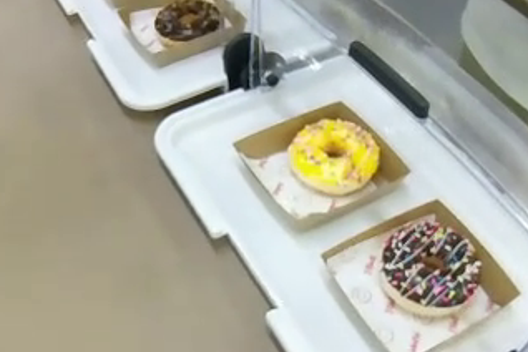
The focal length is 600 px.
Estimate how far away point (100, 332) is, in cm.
55.3
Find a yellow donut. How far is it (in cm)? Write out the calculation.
Position in the image: (334, 155)
Opposite edges: (299, 133), (370, 180)
Apparent span = sqrt((370 - 299)^2 + (180 - 133)^2) = 85 px
Physical span ≈ 9.2 cm
Depth = focal length * physical span / apparent span = 600 * 9.2 / 85 = 64.9 cm
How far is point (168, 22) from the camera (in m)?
0.783
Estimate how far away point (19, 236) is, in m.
0.625
